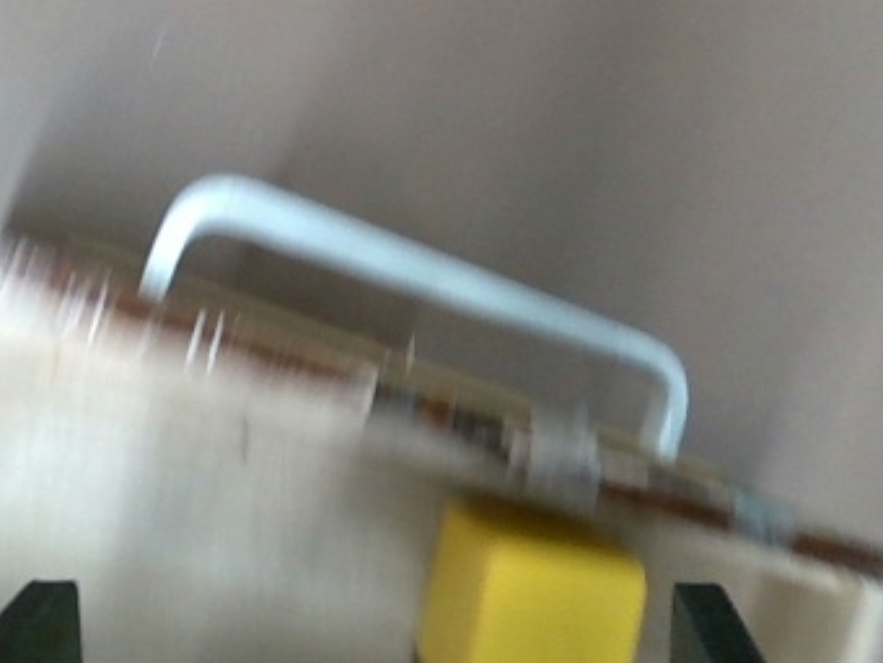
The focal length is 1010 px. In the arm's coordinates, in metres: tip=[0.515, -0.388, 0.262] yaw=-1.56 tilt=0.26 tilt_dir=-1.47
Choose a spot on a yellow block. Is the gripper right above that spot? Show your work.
Yellow block: at (532, 622)
Where the gripper would land: (288, 411)
Offset right in the image ≈ 0.063 m
Offset up in the image ≈ -0.058 m
Image right, in the arm's axes = (cos(yaw), sin(yaw)) = (cos(-1.56), sin(-1.56)) = (0.011, -1.000)
Image up, in the arm's axes = (-sin(yaw), cos(yaw)) = (1.000, 0.011)
Move = offset right · image right + offset up · image up = 0.063 · (0.011, -1.000) + (-0.058) · (1.000, 0.011) = (-0.057, -0.064) m
Target = tip + move = (0.515, -0.388) + (-0.057, -0.064) = (0.458, -0.452) m
Length of the move = √((-0.057)² + (-0.064)²) = 0.086 m
Lined up (within 0.02 m)? 0.086 ≥ 0.02, so no
